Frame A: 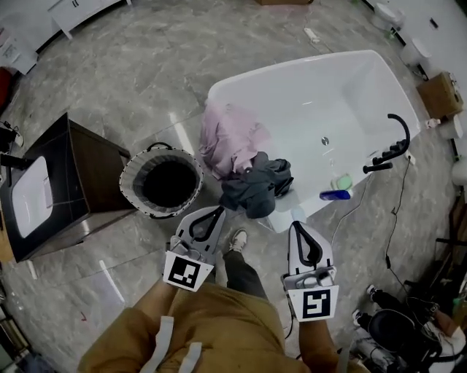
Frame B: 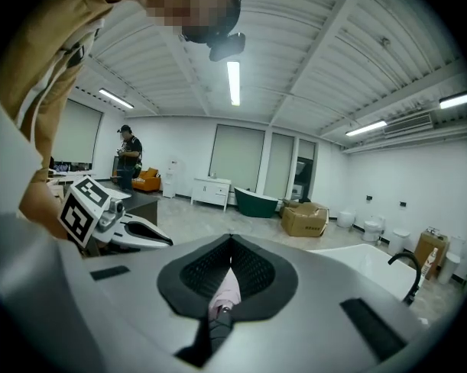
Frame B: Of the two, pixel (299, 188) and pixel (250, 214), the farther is pixel (299, 188).
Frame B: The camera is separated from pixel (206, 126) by 11 ft.
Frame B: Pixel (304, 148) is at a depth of 11 ft.
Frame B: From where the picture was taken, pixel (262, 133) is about 11 ft away.
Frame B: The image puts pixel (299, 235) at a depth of 7 ft.
